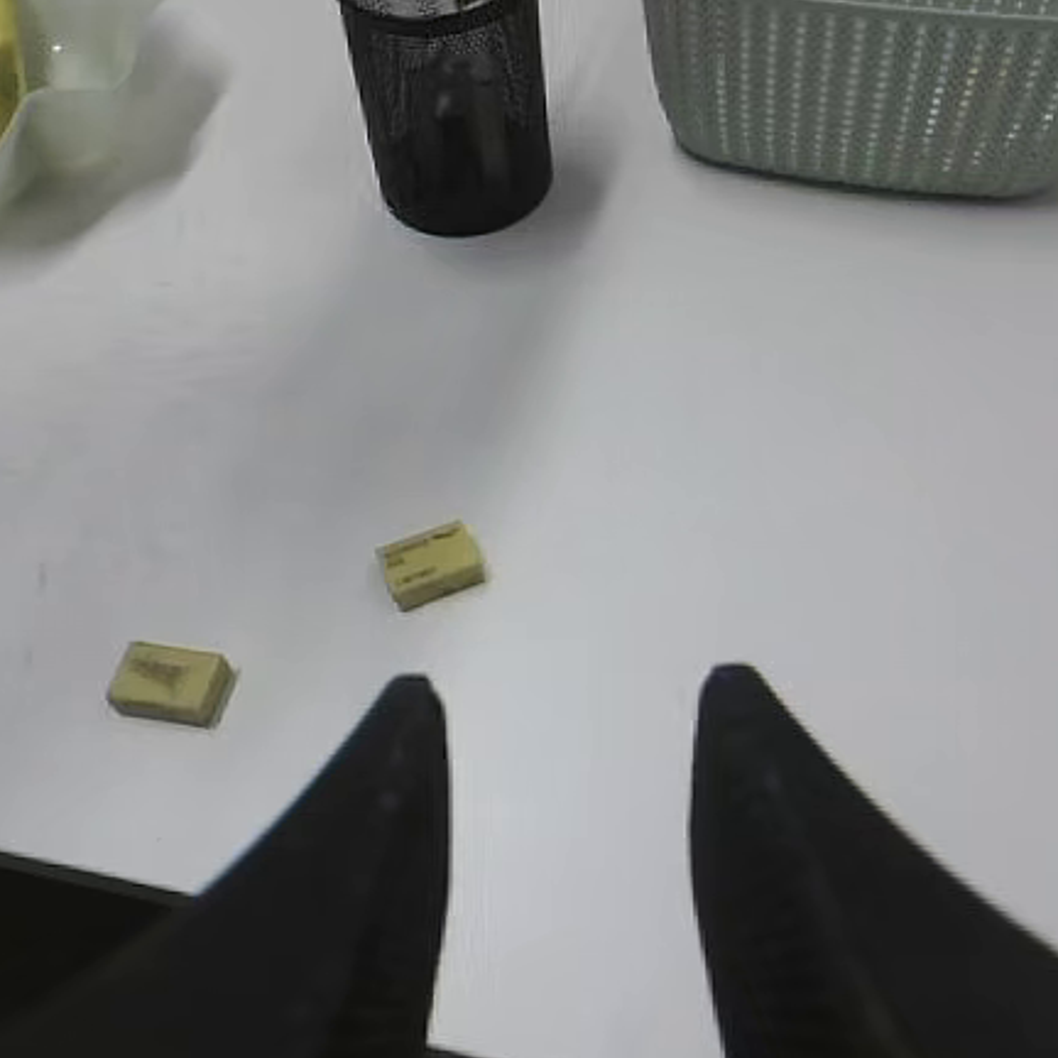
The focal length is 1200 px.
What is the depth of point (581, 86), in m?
0.561
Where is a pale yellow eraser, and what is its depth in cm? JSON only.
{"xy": [429, 564], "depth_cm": 38.9}
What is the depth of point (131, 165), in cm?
54.2
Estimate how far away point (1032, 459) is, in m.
0.414
